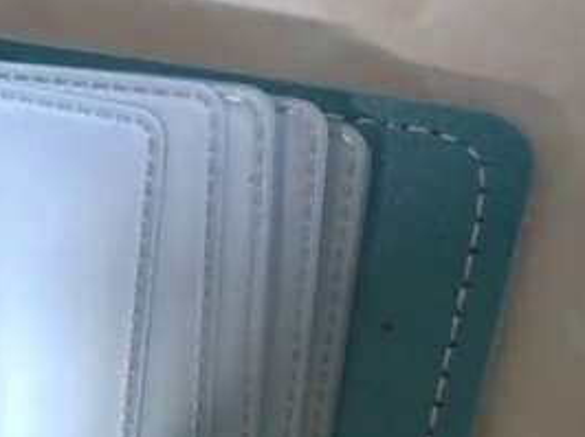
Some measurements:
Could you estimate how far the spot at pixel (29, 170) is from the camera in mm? Approximately 87 mm
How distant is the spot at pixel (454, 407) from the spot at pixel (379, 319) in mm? Approximately 11 mm
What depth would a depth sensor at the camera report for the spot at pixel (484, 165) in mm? Approximately 80 mm
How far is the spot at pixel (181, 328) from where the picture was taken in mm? Approximately 88 mm
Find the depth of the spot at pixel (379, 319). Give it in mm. Approximately 84 mm
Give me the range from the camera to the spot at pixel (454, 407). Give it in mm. Approximately 84 mm
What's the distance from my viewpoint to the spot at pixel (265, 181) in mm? Approximately 82 mm
